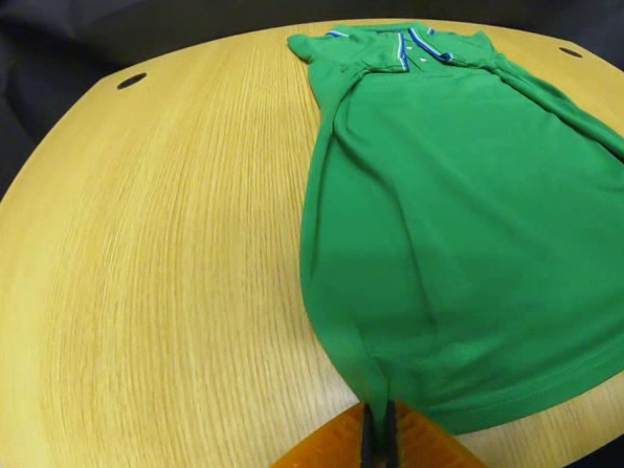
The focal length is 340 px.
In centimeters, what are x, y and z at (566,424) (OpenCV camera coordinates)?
(12.0, 10.4, 10.1)

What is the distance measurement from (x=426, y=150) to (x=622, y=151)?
0.191 meters

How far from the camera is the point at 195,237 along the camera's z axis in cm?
20.4

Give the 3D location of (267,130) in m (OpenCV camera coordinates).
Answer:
(-0.040, -0.099, 0.269)

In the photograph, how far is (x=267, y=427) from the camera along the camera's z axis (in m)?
0.128

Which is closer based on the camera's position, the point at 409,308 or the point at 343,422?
the point at 343,422

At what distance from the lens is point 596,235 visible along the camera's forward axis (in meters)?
0.157

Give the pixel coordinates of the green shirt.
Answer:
(472, 228)

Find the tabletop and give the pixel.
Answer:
[137, 260]

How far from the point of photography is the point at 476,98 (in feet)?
0.875

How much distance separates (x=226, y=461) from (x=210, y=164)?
223 millimetres

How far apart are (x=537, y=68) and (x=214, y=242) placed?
475 millimetres

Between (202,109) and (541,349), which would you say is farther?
(202,109)

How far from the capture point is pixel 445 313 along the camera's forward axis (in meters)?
0.146

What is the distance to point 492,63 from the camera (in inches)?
12.43

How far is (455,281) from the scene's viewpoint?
155 mm

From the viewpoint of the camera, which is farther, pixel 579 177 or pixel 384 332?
pixel 579 177

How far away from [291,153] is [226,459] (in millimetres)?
223

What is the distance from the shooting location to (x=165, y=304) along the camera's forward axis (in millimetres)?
177
